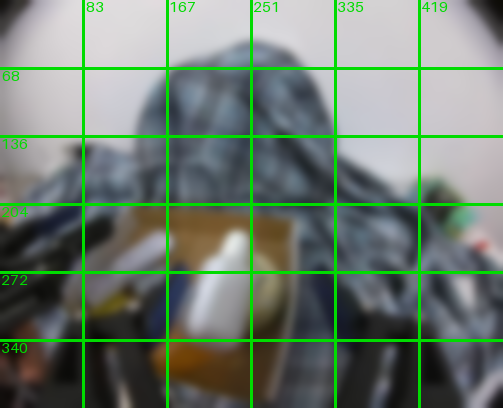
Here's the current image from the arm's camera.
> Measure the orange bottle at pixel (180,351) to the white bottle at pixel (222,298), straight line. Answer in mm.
67 mm
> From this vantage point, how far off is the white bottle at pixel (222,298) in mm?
109 mm
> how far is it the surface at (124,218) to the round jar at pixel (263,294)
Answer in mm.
228 mm
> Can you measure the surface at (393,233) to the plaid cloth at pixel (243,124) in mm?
204 mm
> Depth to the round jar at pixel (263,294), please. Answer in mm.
144 mm
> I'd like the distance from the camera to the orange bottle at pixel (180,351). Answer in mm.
117 mm
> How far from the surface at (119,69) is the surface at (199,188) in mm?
370 mm
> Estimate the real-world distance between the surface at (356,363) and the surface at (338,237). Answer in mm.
185 mm
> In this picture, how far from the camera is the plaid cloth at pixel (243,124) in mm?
200 mm
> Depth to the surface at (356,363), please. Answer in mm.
42 mm
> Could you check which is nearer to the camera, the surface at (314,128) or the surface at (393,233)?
the surface at (393,233)
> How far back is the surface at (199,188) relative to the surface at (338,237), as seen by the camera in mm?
42 mm
